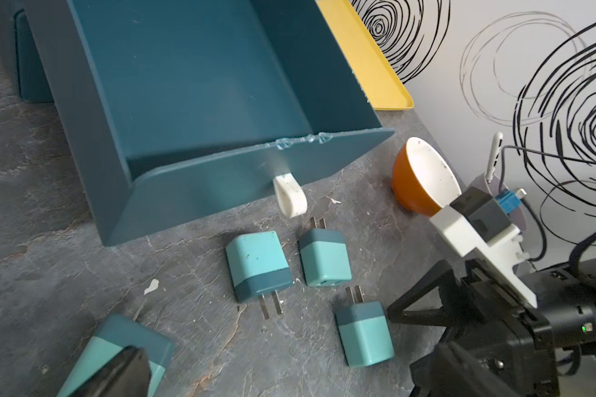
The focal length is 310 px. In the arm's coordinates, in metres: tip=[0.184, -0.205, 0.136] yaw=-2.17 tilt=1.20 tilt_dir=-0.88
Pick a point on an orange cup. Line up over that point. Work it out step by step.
Orange cup: pixel (420, 188)
Spot straight below the gripper: (160, 392)
Error right in the image ≈ 0.261 m
Error up in the image ≈ 0.215 m
Image right, in the arm's axes = (cos(yaw), sin(yaw)) = (cos(-2.17), sin(-2.17)) = (-0.564, -0.826)
Image up, in the arm's axes = (-sin(yaw), cos(yaw)) = (0.826, -0.564)
Move = error right × image right + error up × image up = 0.261 × (-0.564, -0.826) + 0.215 × (0.826, -0.564) = (0.030, -0.337) m
Target = tip + move = (0.184, -0.205) + (0.030, -0.337) = (0.214, -0.542) m
Distance to move = √(0.030² + (-0.337)²) = 0.338 m
Lined up to begin with (within 0.02 m)? 0.338 ≥ 0.02, so no
